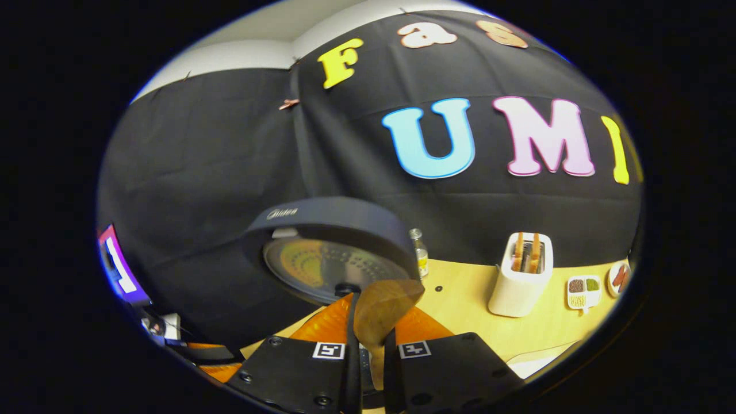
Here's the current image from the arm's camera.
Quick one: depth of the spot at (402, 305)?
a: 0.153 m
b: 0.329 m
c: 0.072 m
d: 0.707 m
c
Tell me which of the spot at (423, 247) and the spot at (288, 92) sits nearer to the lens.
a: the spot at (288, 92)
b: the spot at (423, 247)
b
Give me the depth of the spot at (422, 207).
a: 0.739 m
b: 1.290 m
a
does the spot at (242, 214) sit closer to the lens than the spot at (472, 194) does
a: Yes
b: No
b
